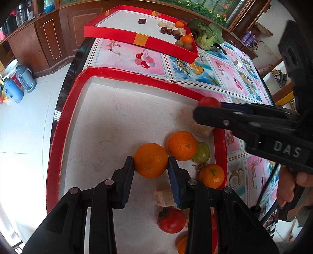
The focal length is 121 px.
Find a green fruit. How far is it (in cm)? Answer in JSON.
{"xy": [201, 155], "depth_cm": 13.7}
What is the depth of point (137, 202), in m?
0.12
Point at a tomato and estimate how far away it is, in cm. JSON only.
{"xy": [209, 101], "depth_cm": 11.8}
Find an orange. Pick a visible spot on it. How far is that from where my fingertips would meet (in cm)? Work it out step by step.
Where the fingertips would meet: pixel (150, 159), depth ≈ 13.1 cm
Orange: pixel (150, 160), depth ≈ 10.6 cm
Forward = object depth − fingertip depth = 10.6 − 13.1 = -2.5 cm
Right of the fingertips ≈ 0.0 cm
Down from the fingertips ≈ -0.6 cm
Distance = √(forward² + right² + down²) = √((-2.5)² + 0.0² + (-0.6)²) = 2.6 cm
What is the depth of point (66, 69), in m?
0.96
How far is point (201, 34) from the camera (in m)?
0.26
